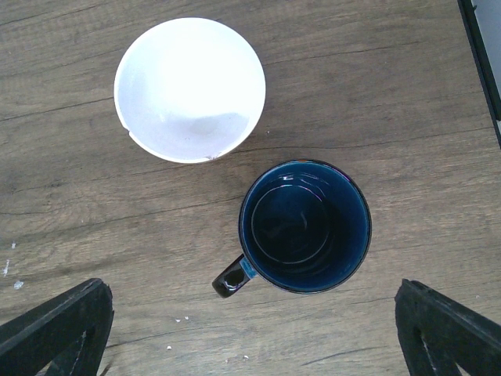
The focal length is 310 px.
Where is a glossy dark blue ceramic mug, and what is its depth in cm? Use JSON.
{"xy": [305, 218], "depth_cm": 28.0}
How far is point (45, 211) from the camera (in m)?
0.287
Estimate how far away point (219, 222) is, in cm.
28.7
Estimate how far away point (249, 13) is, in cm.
31.0
